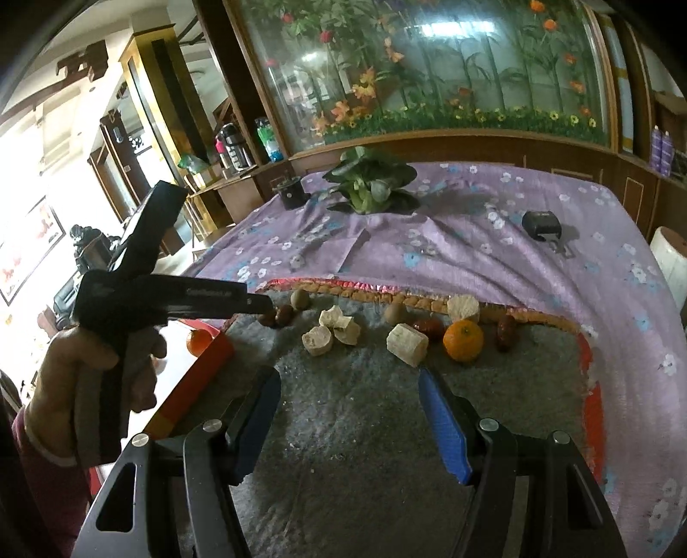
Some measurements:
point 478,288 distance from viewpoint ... 243 mm
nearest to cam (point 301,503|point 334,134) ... Point 301,503
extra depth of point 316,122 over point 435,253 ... 906 mm
